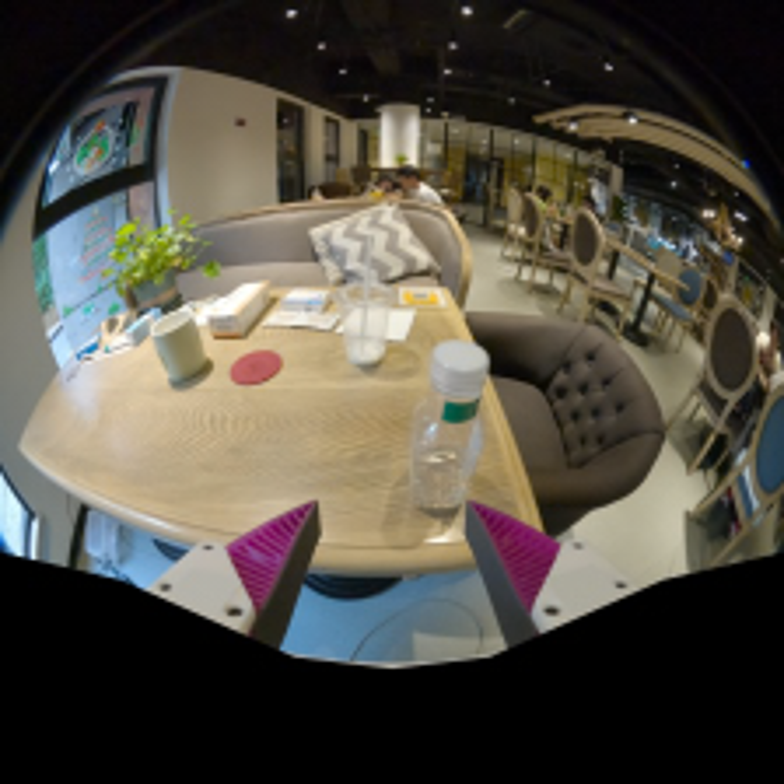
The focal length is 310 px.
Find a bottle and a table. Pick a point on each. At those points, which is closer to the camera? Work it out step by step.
Bottle: pixel (446, 435), depth ~ 22.7 cm
Table: pixel (211, 439), depth ~ 34.0 cm
Depths: 22.7 < 34.0
Closer to the camera: bottle
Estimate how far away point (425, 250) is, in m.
1.283
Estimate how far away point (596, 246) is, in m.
1.608
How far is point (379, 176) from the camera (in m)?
3.542
